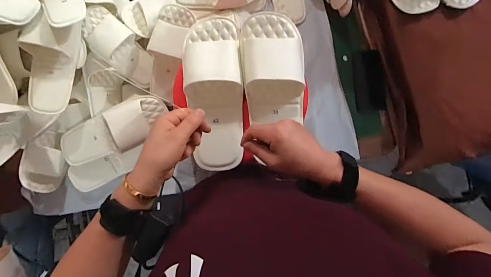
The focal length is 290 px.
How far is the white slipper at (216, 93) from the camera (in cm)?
50.6
